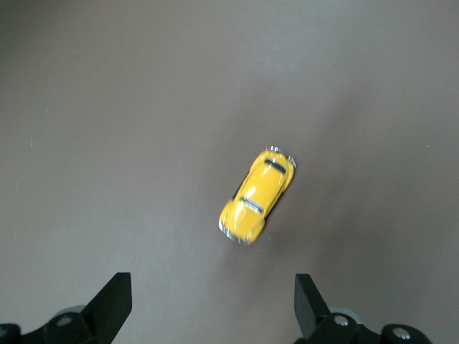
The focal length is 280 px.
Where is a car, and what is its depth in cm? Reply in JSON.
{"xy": [257, 195], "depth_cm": 29.0}
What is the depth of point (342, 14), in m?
0.360
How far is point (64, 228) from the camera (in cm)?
32.6
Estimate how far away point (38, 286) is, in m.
0.315
